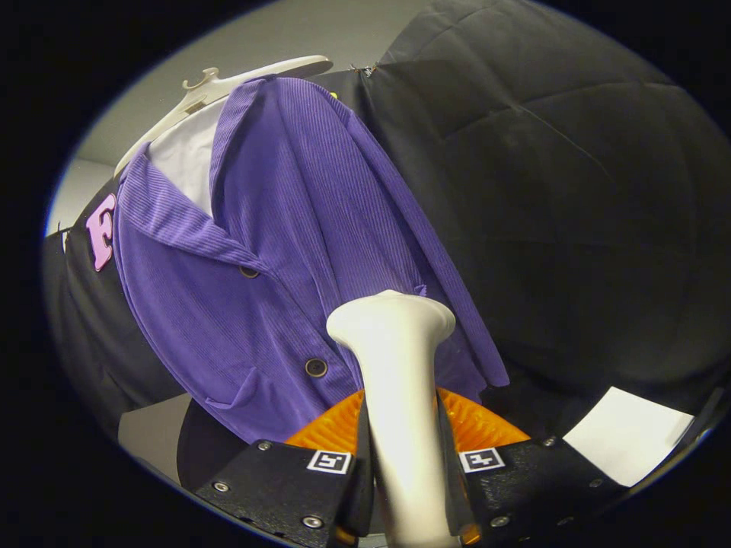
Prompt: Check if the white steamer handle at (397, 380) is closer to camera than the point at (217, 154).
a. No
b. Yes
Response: b

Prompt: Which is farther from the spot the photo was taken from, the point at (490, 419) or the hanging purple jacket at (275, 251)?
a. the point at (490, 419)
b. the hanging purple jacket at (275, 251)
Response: b

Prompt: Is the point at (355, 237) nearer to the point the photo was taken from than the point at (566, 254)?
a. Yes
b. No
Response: a

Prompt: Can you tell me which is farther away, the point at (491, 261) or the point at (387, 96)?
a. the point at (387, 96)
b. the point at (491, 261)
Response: a

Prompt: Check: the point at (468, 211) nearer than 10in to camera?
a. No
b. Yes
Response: a

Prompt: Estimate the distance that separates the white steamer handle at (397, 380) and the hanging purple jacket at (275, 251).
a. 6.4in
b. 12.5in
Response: a

